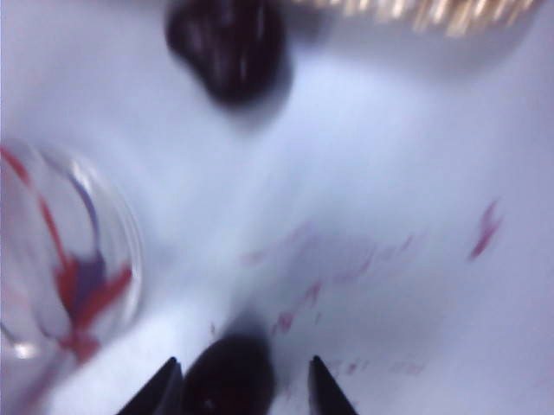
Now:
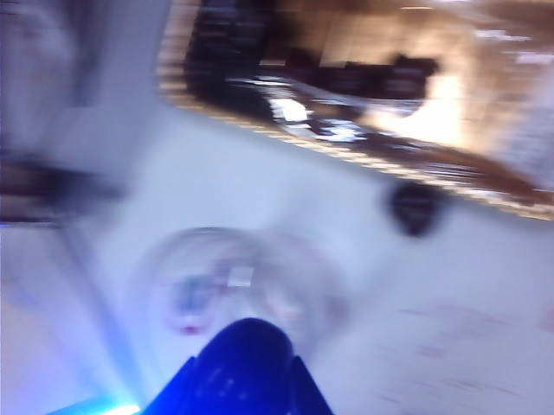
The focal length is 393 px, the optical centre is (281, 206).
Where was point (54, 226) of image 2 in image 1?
out of view
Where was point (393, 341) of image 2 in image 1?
[235, 315]
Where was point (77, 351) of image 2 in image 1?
out of view
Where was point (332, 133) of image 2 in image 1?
out of view
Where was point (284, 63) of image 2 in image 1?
out of view
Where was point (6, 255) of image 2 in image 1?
out of view
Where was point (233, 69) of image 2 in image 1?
out of view
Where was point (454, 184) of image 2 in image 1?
out of view
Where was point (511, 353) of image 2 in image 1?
[428, 304]
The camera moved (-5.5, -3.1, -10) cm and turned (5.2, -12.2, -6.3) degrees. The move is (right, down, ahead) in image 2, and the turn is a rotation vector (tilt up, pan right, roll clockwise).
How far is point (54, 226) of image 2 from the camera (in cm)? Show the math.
Same point in image 1: out of view, so can't triangulate
Depth: about 30.7 cm
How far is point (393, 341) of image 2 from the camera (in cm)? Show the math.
Same point in image 1: (235, 315)
Lens distortion: small
Corrected for the turn = (235, 315) rotated by (-5.2, 12.2, 6.3) degrees = (305, 353)
Shift in x = 305 - 393 = -88 px
Pixels from centre = 305 - 281 = 24 px
Depth = (focal length * move right - pixels from centre * move ahead) / shift = (393 * (-5.5) - 24 * (-10)) / (-88) = (-2161.5 - (-240)) / (-88) = -1921.5 / (-88) = 21.8 cm
